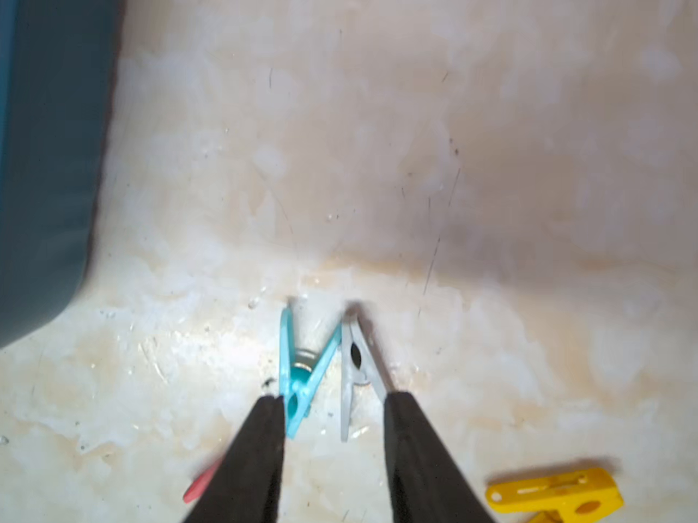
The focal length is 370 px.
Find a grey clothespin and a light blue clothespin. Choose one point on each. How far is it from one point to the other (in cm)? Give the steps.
Grey clothespin: pixel (360, 369), depth ≈ 17.8 cm
Light blue clothespin: pixel (302, 373), depth ≈ 17.7 cm
Difference in the image plane ≈ 2.8 cm
Depth difference = 17.8 − 17.7 = 0.1 cm
Straight-line distance = √(difference in the image plane² + depth difference²) = √(2.8² + 0.1²) = 2.8 cm
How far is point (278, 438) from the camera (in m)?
0.09
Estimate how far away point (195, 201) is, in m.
0.18
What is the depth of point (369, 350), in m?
0.18
